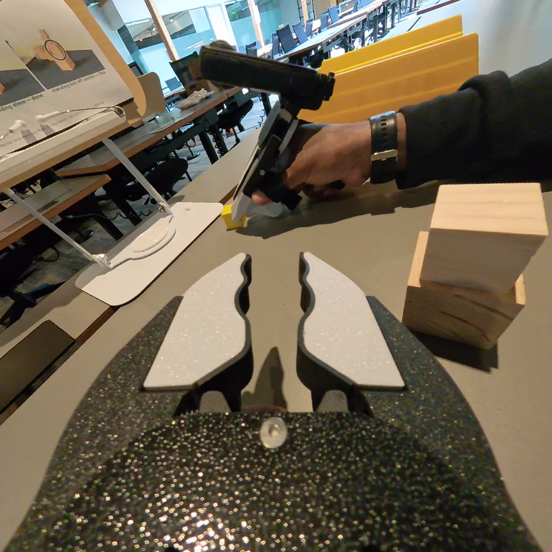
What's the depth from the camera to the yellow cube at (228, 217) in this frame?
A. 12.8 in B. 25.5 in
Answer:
A. 12.8 in
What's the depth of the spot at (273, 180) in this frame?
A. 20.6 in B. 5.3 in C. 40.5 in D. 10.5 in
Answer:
D. 10.5 in
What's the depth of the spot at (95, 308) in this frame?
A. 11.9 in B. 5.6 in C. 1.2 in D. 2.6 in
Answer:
A. 11.9 in
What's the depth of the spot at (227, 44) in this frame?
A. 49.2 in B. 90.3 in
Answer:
B. 90.3 in
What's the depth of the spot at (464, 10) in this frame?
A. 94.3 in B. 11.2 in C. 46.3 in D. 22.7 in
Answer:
C. 46.3 in
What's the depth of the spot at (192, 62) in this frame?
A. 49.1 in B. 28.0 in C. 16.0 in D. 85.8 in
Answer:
D. 85.8 in
